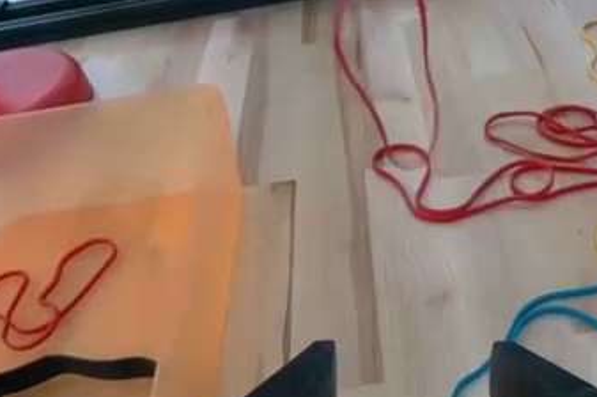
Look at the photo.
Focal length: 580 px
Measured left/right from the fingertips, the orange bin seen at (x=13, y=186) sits 0.23 m left.
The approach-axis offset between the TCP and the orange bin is 0.26 m.
